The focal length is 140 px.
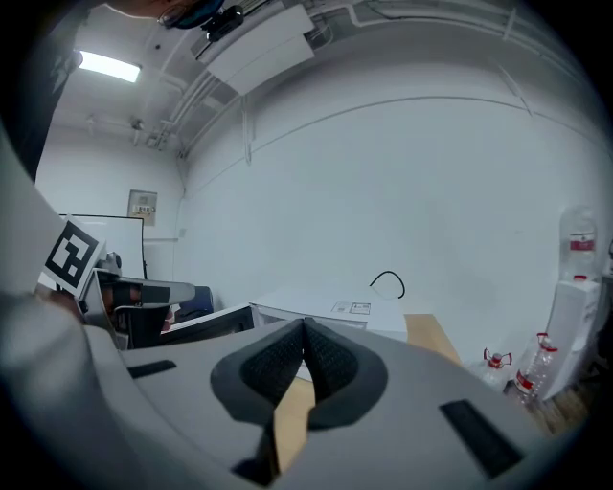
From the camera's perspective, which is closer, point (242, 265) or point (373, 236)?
point (373, 236)

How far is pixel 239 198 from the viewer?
1.220 metres

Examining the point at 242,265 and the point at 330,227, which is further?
the point at 242,265

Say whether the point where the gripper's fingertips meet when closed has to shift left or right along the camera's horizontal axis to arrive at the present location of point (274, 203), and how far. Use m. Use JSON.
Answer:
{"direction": "left", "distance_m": 0.234}

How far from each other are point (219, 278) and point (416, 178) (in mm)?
1841

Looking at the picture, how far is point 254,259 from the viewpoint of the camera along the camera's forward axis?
114.4 cm

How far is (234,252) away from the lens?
4.135 ft

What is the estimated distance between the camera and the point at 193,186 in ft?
5.637

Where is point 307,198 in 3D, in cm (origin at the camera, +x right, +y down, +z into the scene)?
(0.9, -30.3, 91.9)

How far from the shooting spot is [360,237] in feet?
2.562

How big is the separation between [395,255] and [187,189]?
2805 mm

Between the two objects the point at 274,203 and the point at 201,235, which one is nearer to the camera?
the point at 274,203

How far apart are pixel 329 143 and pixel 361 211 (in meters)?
0.521

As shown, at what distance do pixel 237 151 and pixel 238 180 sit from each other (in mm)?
358

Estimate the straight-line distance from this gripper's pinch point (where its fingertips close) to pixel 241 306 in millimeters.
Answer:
340

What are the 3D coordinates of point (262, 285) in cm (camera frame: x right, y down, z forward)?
(-35.0, 32.8, 110.9)

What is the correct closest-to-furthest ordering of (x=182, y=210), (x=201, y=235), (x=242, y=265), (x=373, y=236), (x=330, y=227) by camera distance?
(x=373, y=236)
(x=330, y=227)
(x=242, y=265)
(x=201, y=235)
(x=182, y=210)

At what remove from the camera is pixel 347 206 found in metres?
0.810

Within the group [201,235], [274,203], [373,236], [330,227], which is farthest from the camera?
[201,235]

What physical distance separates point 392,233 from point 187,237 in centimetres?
247.4

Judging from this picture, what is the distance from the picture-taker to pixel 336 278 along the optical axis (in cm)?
84.6

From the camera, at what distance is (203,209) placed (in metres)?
1.544

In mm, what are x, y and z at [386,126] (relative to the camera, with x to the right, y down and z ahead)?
(490, -727, 674)

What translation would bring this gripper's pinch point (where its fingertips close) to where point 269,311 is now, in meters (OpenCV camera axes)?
(-0.094, 0.129, 0.261)

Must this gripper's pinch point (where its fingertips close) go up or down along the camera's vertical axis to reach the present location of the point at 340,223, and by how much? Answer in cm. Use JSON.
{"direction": "up", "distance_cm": 17.9}

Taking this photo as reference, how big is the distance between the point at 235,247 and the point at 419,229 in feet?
4.563

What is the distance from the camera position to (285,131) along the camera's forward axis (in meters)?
0.996
